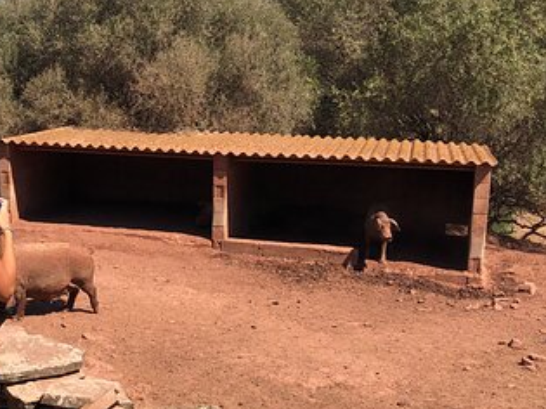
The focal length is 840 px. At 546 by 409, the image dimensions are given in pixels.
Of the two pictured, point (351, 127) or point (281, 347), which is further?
point (351, 127)

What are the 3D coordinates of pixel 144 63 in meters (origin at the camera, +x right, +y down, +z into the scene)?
(-2.73, -3.00, 17.89)

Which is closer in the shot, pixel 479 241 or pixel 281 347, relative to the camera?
pixel 281 347

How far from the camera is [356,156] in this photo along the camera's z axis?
11848 millimetres

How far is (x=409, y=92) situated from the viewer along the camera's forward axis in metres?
17.8

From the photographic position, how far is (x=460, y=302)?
10783 millimetres

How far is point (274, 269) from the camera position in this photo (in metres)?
11.7

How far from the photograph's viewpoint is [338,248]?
12.1m

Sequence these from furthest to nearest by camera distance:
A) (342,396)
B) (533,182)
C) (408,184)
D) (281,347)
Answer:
(533,182) → (408,184) → (281,347) → (342,396)

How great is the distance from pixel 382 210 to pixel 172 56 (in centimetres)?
709

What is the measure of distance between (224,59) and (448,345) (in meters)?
11.1

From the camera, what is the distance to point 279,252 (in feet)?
39.9

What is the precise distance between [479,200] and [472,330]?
243 centimetres

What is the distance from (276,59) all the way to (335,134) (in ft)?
7.50

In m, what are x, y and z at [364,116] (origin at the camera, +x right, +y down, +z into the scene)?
(1.95, -1.88, 18.77)

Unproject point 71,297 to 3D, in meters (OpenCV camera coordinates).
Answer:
(-2.14, 0.98, 8.73)

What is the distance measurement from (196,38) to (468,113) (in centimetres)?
596

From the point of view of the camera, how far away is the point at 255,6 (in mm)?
19861

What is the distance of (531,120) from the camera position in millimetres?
16965

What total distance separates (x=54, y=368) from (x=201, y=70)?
44.3ft

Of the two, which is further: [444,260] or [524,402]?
[444,260]

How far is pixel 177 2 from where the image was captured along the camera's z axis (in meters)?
18.7

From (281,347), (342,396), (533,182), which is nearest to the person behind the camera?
(342,396)
